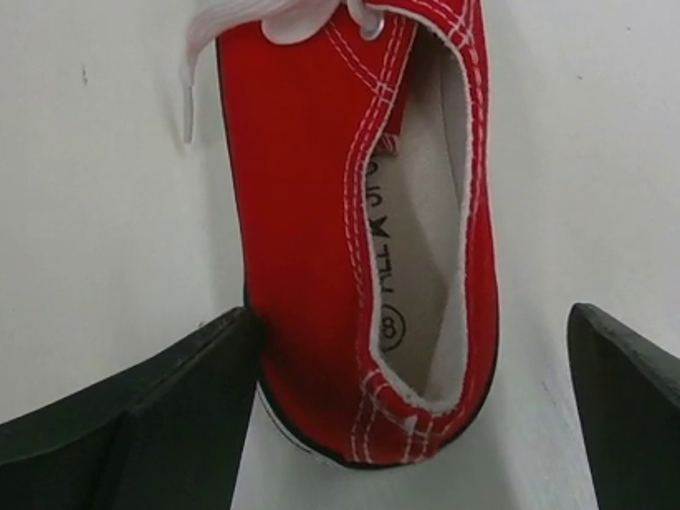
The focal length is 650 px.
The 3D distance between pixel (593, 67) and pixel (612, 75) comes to 0.7 centimeters.
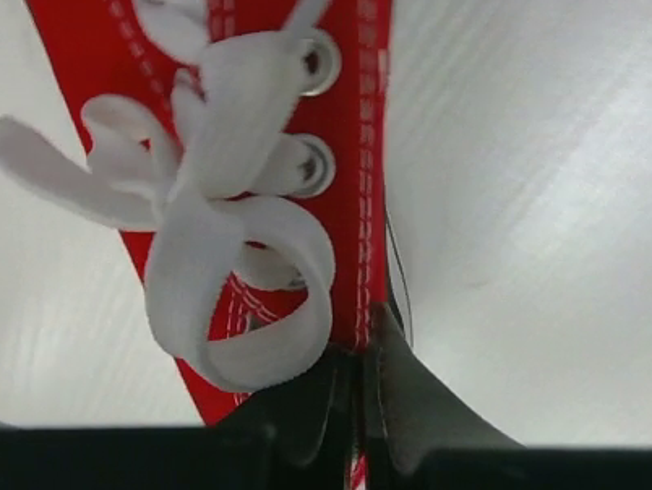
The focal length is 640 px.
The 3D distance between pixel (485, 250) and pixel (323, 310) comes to 10.0 centimeters.
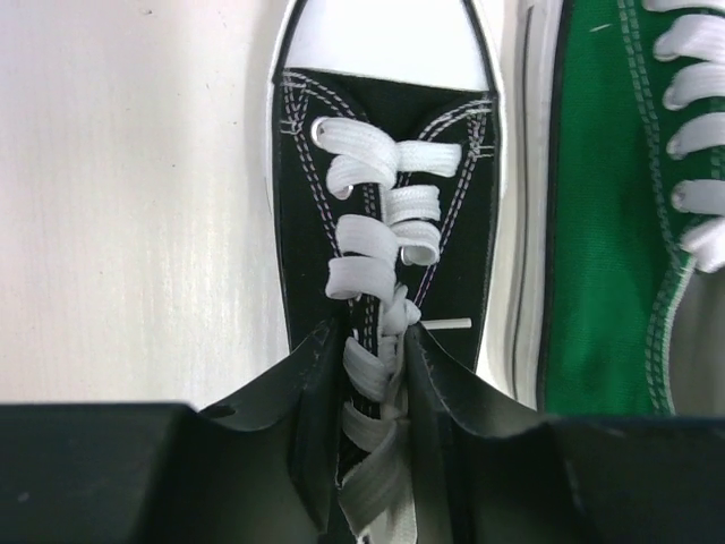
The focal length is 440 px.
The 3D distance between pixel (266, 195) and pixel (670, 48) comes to 14.5 centimeters.
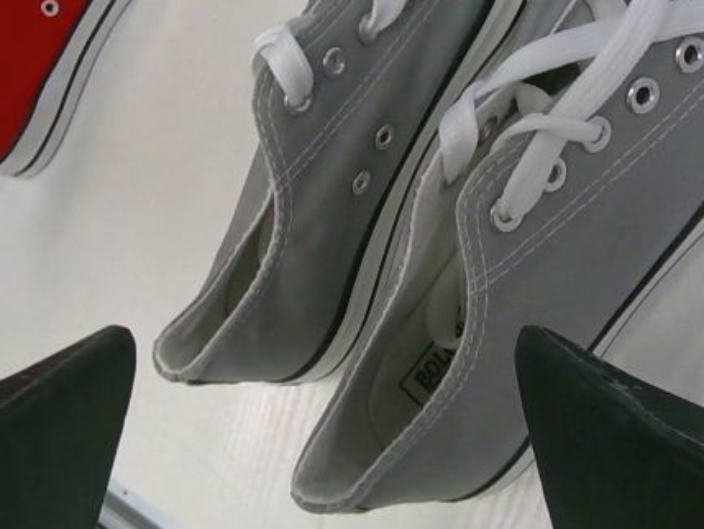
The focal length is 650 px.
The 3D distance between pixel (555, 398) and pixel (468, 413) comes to 5.8 centimeters.
